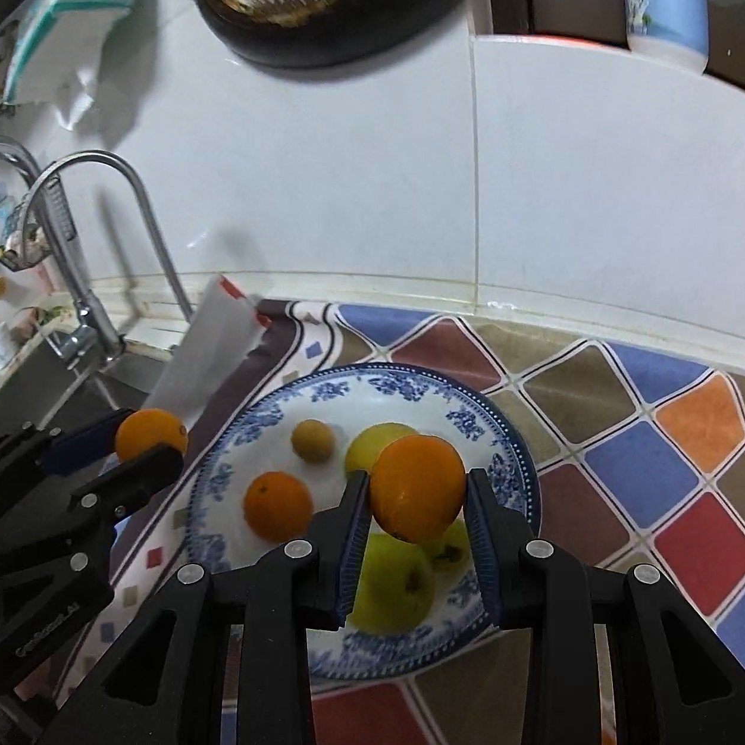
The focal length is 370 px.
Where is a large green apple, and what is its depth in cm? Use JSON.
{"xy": [397, 579], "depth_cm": 13.8}
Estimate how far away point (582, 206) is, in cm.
20.6
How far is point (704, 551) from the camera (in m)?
0.158
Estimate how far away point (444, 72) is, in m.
0.170
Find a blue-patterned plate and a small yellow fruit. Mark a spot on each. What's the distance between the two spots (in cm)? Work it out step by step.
Blue-patterned plate: at (360, 397), depth ≈ 27.0 cm
Small yellow fruit: at (311, 440), depth ≈ 22.7 cm
Difference in the image plane ≈ 3.7 cm
Depth difference = 27.0 - 22.7 = 4.3 cm
Total distance = √(difference in the image plane² + depth difference²) = √(3.7² + 4.3²) = 5.7 cm
